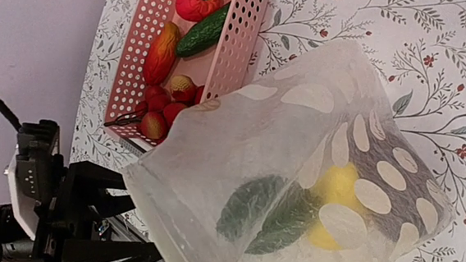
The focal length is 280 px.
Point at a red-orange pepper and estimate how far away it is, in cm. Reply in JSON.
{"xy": [161, 53], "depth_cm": 44.5}
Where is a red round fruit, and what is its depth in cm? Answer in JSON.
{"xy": [198, 0], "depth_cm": 38.2}
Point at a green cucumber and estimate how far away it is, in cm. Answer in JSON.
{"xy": [203, 30], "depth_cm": 39.0}
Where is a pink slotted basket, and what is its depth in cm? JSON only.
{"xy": [248, 16], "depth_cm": 34.5}
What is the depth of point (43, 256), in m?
0.171
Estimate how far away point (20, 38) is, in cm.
58.6
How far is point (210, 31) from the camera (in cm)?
38.6
